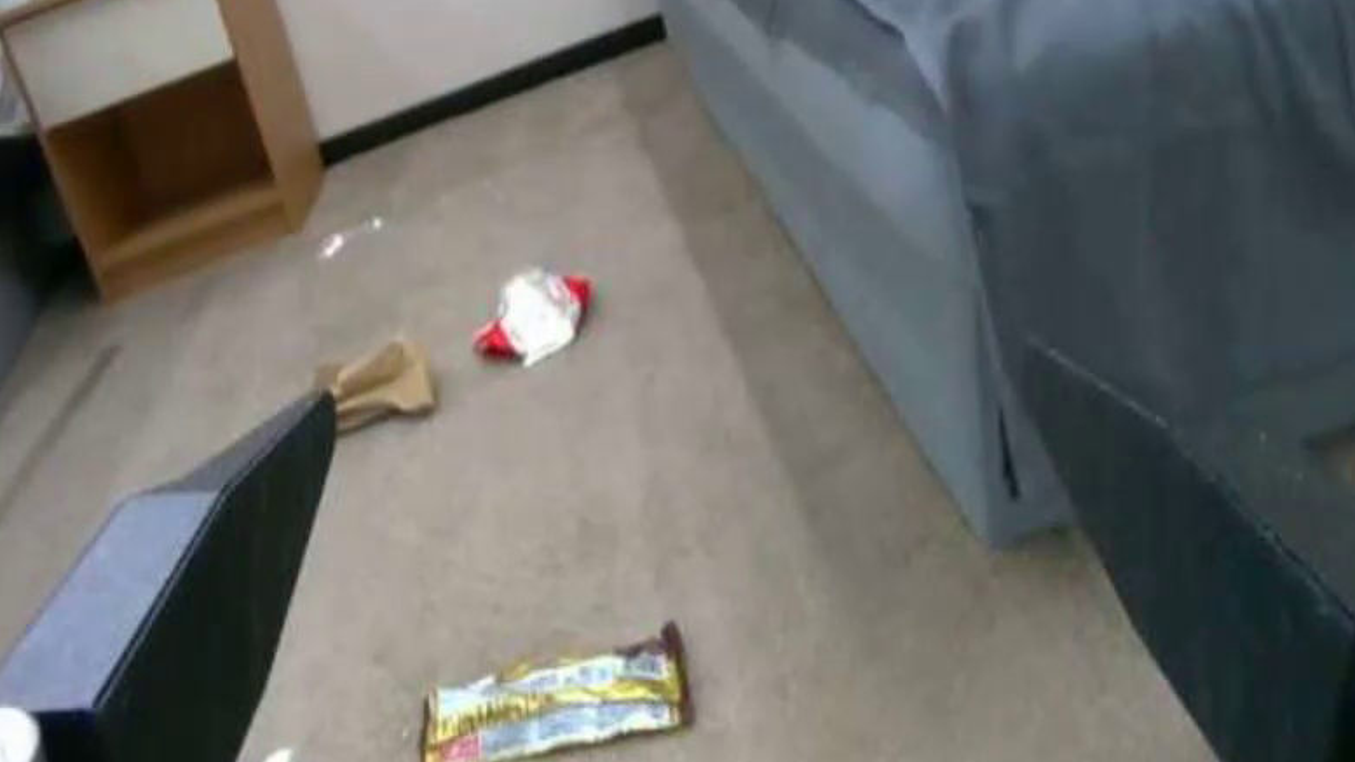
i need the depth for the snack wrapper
Approx. 63 cm.

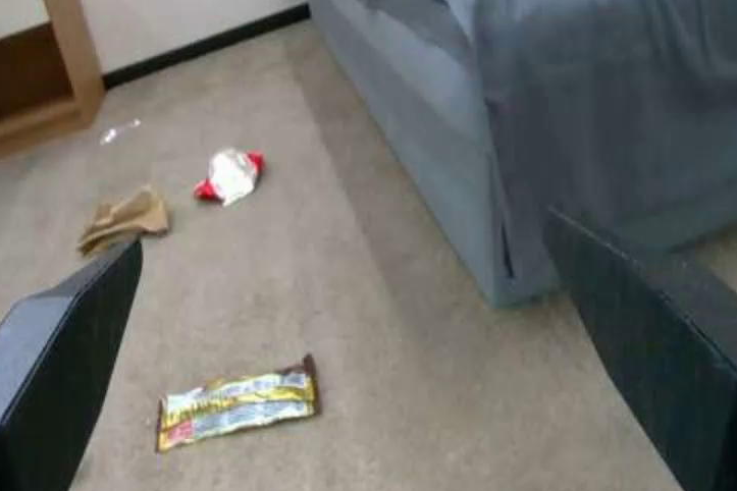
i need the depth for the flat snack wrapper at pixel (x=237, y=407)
Approx. 61 cm.

